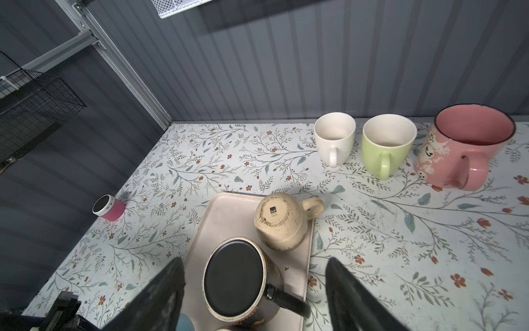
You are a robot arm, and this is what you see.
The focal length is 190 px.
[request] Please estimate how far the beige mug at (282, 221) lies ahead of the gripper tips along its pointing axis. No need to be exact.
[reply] 7 inches
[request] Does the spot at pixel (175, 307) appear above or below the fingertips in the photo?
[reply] Below
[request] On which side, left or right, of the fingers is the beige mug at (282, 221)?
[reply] Right
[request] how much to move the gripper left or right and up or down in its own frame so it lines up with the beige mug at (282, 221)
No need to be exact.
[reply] 2 inches to the right / 5 inches down
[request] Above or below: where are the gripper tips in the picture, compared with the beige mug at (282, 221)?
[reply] Below
